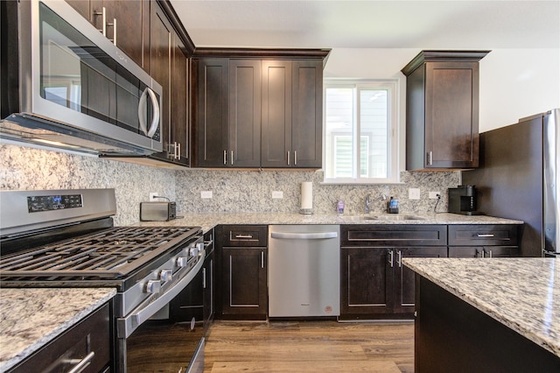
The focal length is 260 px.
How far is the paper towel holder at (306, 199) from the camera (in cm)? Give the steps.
Edges: (306, 181), (306, 214)
Real size ≈ 34.3 cm
Size in pixels = 214 − 181 = 33 px
Distance = focal length × real size ÷ size in pixels = 260 × 34.3 ÷ 33 = 270.2 cm
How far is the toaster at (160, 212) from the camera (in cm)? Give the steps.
Edges: (139, 211), (176, 211)
Real size ≈ 31.1 cm
Size in pixels = 176 − 139 = 37 px
Distance = focal length × real size ÷ size in pixels = 260 × 31.1 ÷ 37 = 218.5 cm
